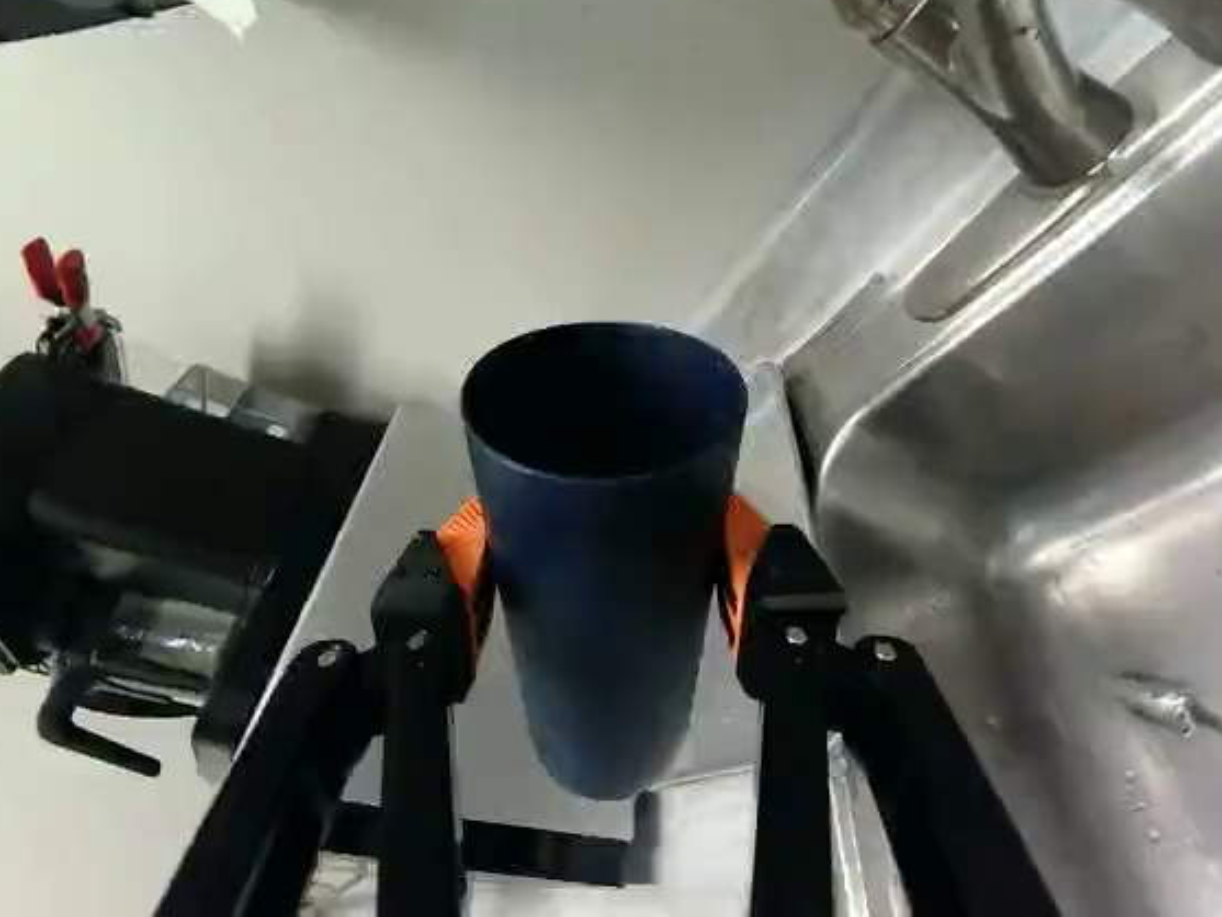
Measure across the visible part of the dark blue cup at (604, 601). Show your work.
True size: about 16.5 cm
Opposite edges: (604, 323), (604, 797)
Size in pixels = 797 - 323 = 474 px
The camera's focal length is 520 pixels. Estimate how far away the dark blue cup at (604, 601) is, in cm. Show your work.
Depth = focal length * true size / size in pixels = 520 * 16.5 / 474 = 18.1 cm
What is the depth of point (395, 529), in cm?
46.5
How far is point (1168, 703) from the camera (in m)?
0.33
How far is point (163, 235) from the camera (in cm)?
52.3
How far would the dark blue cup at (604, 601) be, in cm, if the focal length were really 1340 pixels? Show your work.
Depth = focal length * true size / size in pixels = 1340 * 16.5 / 474 = 46.6 cm
